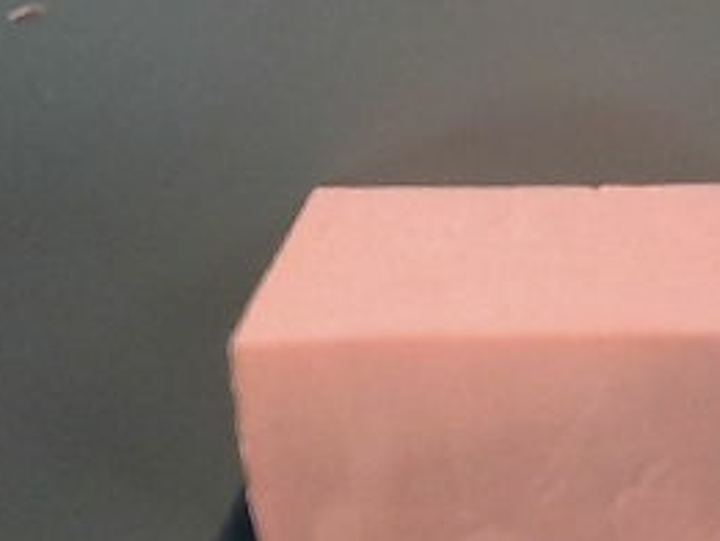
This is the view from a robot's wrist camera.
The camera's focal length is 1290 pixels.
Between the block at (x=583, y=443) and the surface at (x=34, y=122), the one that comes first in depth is the block at (x=583, y=443).
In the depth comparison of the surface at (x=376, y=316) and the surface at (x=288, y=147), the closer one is the surface at (x=376, y=316).
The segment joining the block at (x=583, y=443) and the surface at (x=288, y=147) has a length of 7 cm.
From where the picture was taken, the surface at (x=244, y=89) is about 17 cm away.
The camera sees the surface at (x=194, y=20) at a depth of 17 cm.
